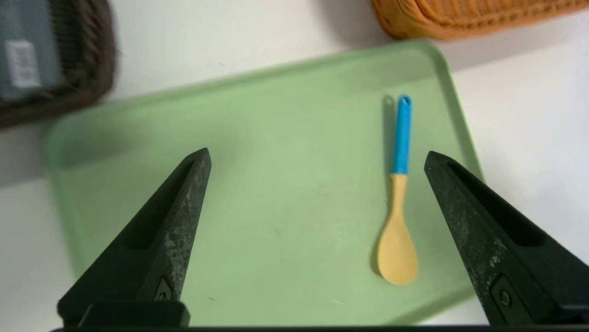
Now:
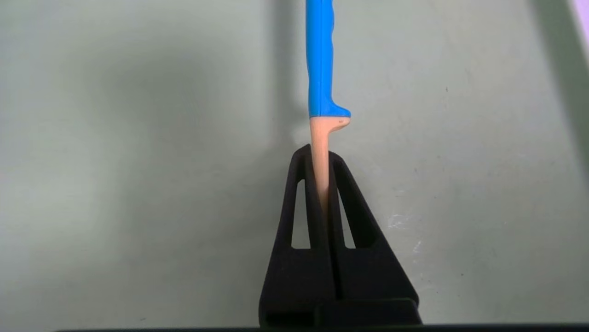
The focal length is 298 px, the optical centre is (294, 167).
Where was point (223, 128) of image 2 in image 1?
[321, 164]
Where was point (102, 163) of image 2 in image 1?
[261, 180]
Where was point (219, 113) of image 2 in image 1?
[319, 156]
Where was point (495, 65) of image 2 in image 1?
[435, 139]
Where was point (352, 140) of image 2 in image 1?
[379, 170]
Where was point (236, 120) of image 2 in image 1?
[327, 160]
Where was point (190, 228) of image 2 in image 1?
[306, 213]
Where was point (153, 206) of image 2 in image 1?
[287, 202]
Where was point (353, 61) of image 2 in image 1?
[378, 134]
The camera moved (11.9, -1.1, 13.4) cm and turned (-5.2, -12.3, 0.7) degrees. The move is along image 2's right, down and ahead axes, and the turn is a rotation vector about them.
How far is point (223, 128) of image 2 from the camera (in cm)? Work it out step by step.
Same point in image 1: (321, 164)
Lens distortion: small
Without the rotation = (321, 164) rotated by (5.2, 12.3, -0.7) degrees = (388, 135)
Parallax in x = 388 - 223 = 165 px
Pixels from centre = 388 - 294 = 94 px
Depth = (focal length · move right - pixels from centre · move ahead) / parallax = (298 · 11.9 - 94 · 13.4) / 165 = (3546.2 - 1259.6) / 165 = 2286.6 / 165 = 13.9 cm
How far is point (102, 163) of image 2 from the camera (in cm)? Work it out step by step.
Same point in image 1: (261, 180)
Lens distortion: small
Without the rotation = (261, 180) rotated by (5.2, 12.3, -0.7) degrees = (325, 153)
Parallax in x = 325 - 102 = 223 px
Pixels from centre = 325 - 294 = 31 px
Depth = (focal length · move right - pixels from centre · move ahead) / parallax = (298 · 11.9 - 31 · 13.4) / 223 = (3546.2 - 415.4) / 223 = 3130.8 / 223 = 14.0 cm
